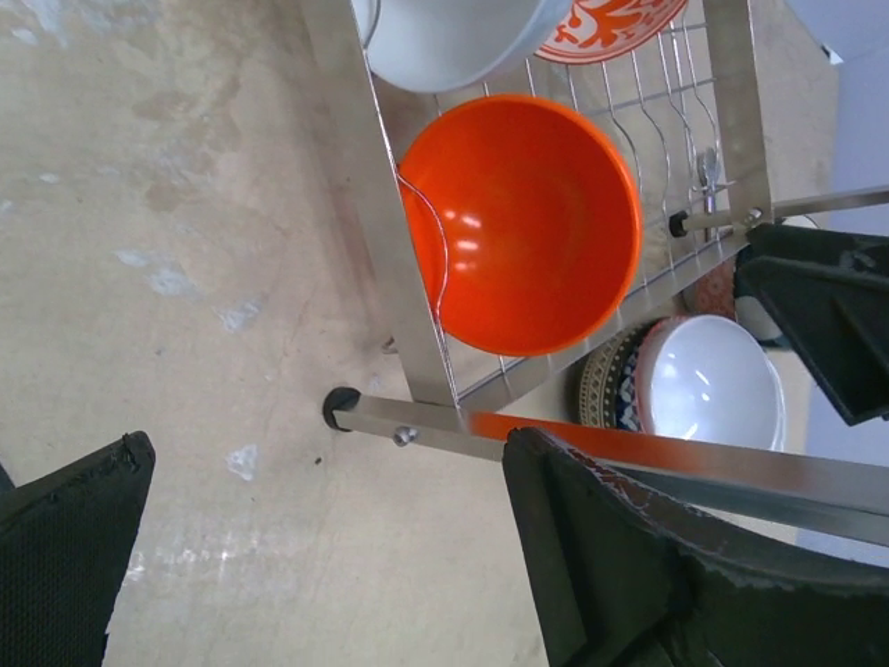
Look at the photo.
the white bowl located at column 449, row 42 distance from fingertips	17.7 centimetres
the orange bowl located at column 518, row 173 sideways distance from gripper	7.4 centimetres to the right
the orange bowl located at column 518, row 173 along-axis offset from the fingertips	15.1 centimetres
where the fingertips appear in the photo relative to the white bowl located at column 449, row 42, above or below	below
